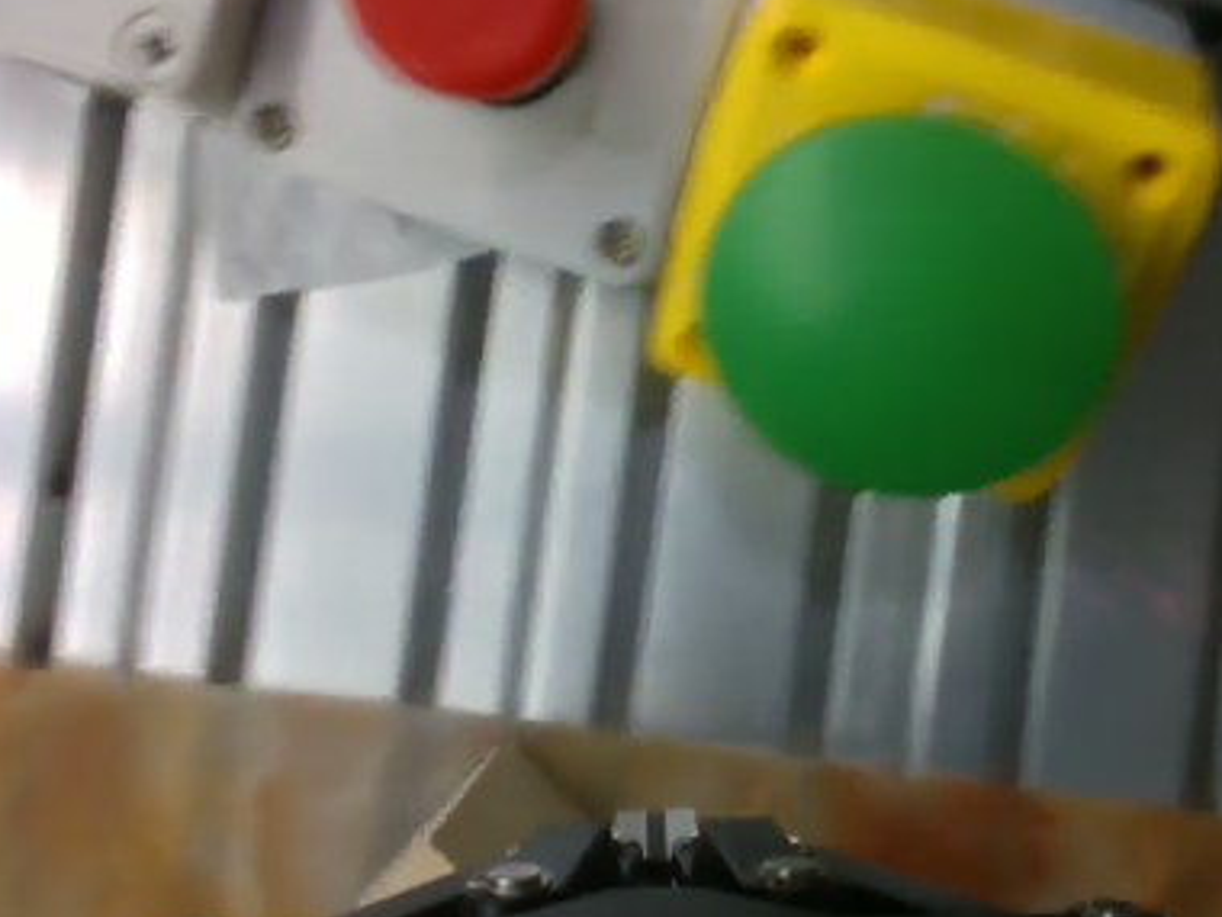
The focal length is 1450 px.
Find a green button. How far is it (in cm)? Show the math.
Position in the image: (914, 307)
Endpoints: (705, 305), (1120, 305)
Apparent size = 1120 − 705 = 415 px
Real size ≈ 5.7 cm
Distance from the camera = focal length × real size / apparent size = 1450 × 5.7 / 415 = 19.9 cm
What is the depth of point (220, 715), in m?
0.30
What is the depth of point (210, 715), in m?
0.30
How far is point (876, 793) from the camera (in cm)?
29.3
